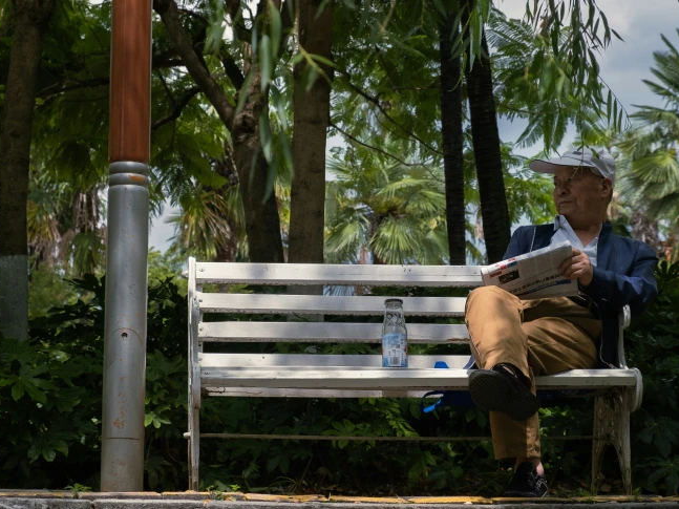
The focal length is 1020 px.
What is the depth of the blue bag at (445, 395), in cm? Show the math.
Edges: (437, 360), (436, 409)
Actual span: about 22.2 cm
Apparent span = sqrt((437 - 436)^2 + (409 - 360)^2) = 49 px
Depth = focal length * actual span / apparent span = 1020 * 22.2 / 49 = 462.1 cm
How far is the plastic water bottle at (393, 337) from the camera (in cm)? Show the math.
Edges: (393, 298), (394, 367)
Actual span: about 32.3 cm
Apparent span = sqrt((394 - 393)^2 + (367 - 298)^2) = 69 px
Depth = focal length * actual span / apparent span = 1020 * 32.3 / 69 = 477.5 cm
